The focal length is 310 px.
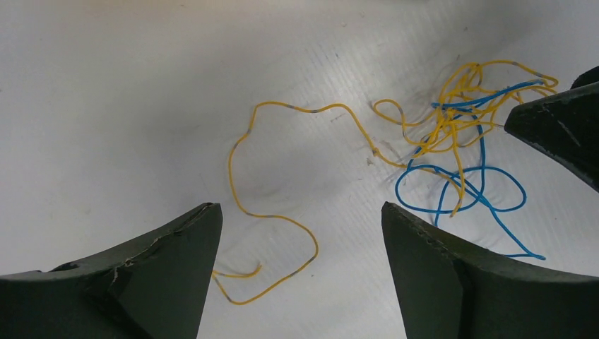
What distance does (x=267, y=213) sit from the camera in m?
0.21

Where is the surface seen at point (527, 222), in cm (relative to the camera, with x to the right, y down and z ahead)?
(16.5, 3.8, 22.3)

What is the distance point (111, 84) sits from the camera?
186mm

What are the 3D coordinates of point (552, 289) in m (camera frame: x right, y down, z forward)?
(0.039, 0.018, 0.047)

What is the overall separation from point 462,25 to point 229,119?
154mm

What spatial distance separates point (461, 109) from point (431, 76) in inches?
1.18

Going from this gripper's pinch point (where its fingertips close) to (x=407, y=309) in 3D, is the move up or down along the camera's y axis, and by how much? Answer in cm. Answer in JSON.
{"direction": "down", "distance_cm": 3.3}

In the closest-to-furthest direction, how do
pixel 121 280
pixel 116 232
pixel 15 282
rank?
pixel 15 282
pixel 121 280
pixel 116 232

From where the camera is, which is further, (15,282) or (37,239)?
(37,239)

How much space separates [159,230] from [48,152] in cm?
14.2

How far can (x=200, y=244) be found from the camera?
123mm

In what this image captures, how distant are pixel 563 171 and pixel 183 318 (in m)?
0.26

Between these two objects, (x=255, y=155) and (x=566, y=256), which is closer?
(x=255, y=155)

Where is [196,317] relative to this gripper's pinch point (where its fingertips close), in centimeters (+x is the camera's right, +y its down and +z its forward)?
(-3.8, 3.8, -3.0)

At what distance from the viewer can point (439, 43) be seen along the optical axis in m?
0.19

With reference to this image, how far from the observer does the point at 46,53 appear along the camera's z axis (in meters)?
0.18

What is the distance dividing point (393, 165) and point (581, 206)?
147 mm

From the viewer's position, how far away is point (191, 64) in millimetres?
186

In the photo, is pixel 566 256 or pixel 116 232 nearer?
pixel 116 232

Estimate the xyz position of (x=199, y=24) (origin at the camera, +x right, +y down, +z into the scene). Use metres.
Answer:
(-0.058, -0.085, 0.181)

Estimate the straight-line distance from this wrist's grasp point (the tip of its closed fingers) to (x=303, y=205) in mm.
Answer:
60

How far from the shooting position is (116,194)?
0.20 m

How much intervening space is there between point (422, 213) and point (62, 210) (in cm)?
23.9

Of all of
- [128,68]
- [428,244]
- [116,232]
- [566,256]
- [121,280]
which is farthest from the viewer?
[566,256]

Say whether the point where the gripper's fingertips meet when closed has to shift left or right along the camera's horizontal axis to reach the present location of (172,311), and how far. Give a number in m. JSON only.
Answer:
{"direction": "left", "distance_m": 0.039}

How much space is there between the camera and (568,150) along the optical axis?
0.409 ft

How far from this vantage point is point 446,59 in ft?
0.63
